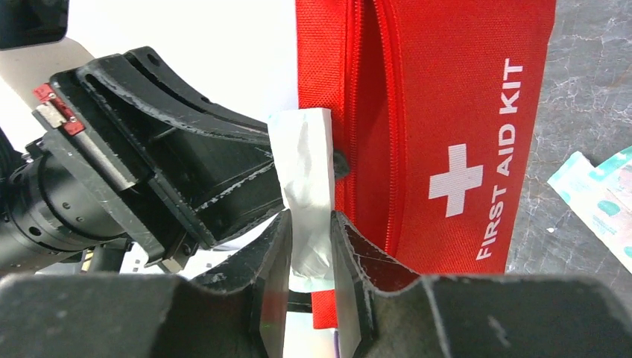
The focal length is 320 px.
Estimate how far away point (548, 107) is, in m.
0.257
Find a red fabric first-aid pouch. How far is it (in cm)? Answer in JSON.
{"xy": [422, 70], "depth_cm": 13.5}
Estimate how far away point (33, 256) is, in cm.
17.1
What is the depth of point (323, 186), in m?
0.149
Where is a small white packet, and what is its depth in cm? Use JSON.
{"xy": [299, 127], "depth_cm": 14.5}
